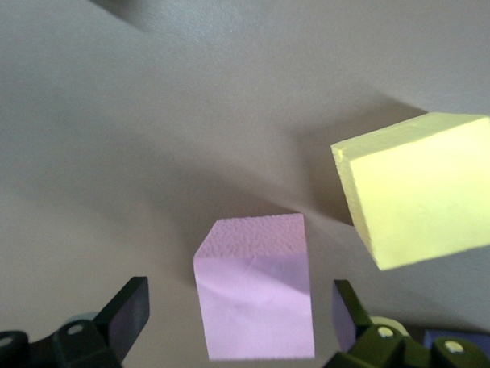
[request] To crop this photo so the yellow block near (421, 177) stays in but the purple block near (251, 259) is cut off, which side should I trim from, left or right?
[reply] Left.
[request] If you scanned the image starting at its left edge, which would you reach last, the purple block near (251, 259) or the yellow block near (421, 177)?
[reply] The yellow block.
